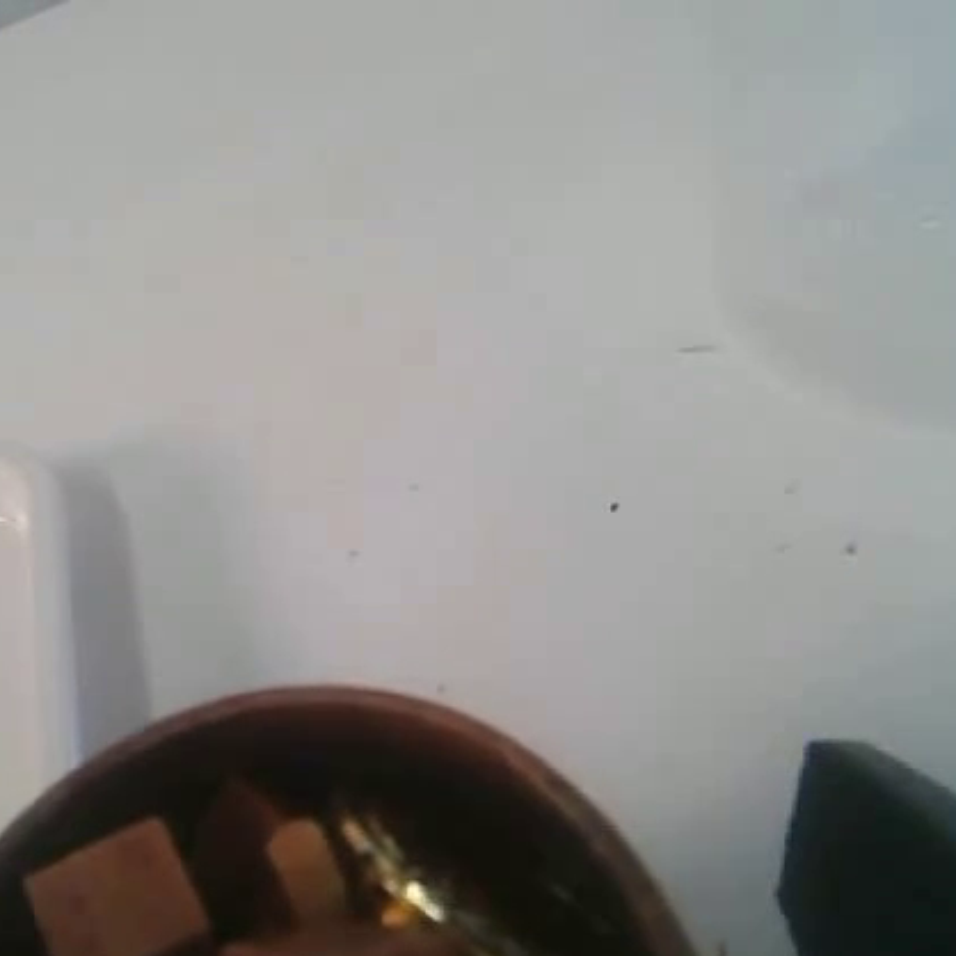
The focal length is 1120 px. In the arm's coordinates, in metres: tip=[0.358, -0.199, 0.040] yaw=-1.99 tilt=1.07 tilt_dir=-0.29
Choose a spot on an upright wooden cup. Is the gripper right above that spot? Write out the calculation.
Upright wooden cup: pixel (328, 742)
Going straight down, the gripper lands at: (340, 798)
Offset right in the image ≈ 0.003 m
Offset up in the image ≈ -0.002 m
Image right, in the arm's axes = (cos(yaw), sin(yaw)) = (cos(-1.99), sin(-1.99)) = (-0.407, -0.913)
Image up, in the arm's axes = (-sin(yaw), cos(yaw)) = (0.913, -0.407)
Move = offset right * image right + offset up * image up = 0.003 * (-0.407, -0.913) + (-0.002) * (0.913, -0.407) = (-0.003, -0.002) m
Goal = tip + move = (0.358, -0.199) + (-0.003, -0.002) = (0.355, -0.201) m
Length of the move = sqrt((-0.003)^2 + (-0.002)^2) = 0.004 m
Lined up (within 0.02 m)? 0.004 < 0.02, so yes
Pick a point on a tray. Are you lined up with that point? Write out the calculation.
Tray: pixel (24, 492)
Going straight down, the gripper lands at: (340, 798)
Offset right in the image ≈ -0.083 m
Offset up in the image ≈ 0.107 m
Image right, in the arm's axes = (cos(yaw), sin(yaw)) = (cos(-1.99), sin(-1.99)) = (-0.407, -0.913)
Image up, in the arm's axes = (-sin(yaw), cos(yaw)) = (0.913, -0.407)
Move = offset right * image right + offset up * image up = -0.083 * (-0.407, -0.913) + 0.107 * (0.913, -0.407) = (0.131, 0.032) m
Goal = tip + move = (0.358, -0.199) + (0.131, 0.032) = (0.489, -0.167) m
Length of the move = sqrt(0.131^2 + 0.032^2) = 0.135 m
Lined up (within 0.02 m)? 0.135 >= 0.02, so no
